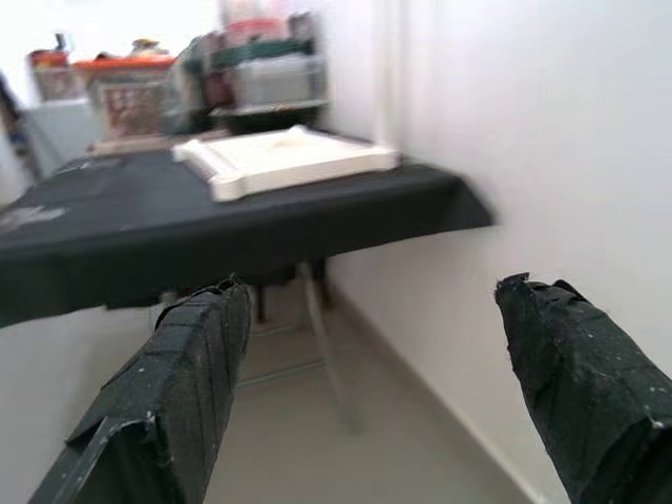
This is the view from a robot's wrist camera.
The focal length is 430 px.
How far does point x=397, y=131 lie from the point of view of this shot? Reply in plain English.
From where the picture was taken, point x=397, y=131 is about 96.9 cm away.
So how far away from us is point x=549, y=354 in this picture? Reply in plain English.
Point x=549, y=354 is at a depth of 8.0 cm.
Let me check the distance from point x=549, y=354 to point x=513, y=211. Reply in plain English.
Between point x=549, y=354 and point x=513, y=211, the distance is 68.6 cm.
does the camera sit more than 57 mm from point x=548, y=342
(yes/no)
Yes
